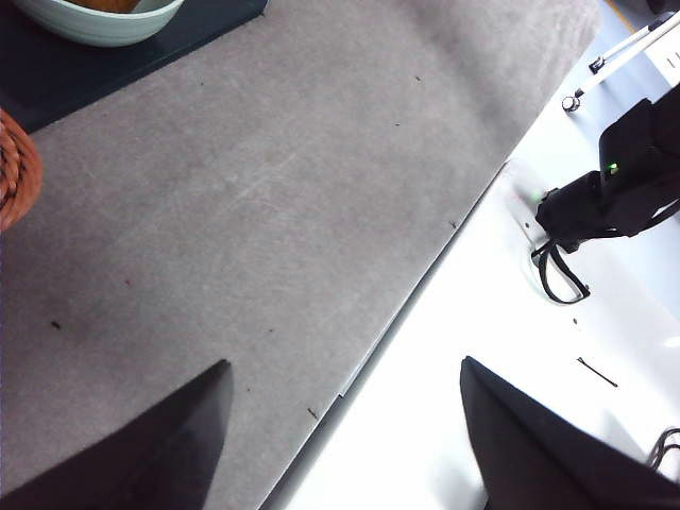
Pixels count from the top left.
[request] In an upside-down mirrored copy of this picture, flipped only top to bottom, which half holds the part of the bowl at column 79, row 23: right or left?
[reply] left
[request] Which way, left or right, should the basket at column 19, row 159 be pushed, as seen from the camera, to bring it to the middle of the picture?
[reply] right
